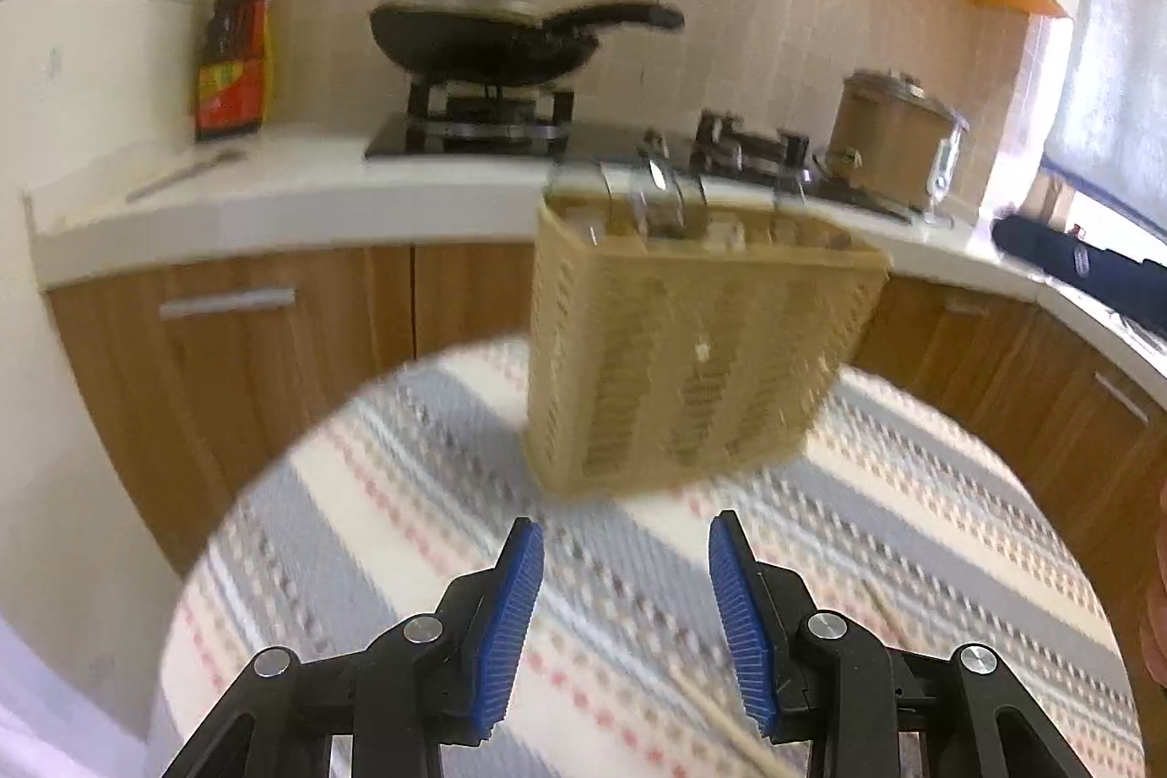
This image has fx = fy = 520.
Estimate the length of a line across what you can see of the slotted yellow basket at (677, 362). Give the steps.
Physical size ≈ 15.4 cm
Opposite edges: (700, 479), (715, 202)
Apparent size = √((715 − 700)² + (479 − 202)²) = 277 px
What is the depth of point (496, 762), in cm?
15.7
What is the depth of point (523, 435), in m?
0.30
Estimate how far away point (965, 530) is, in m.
0.30
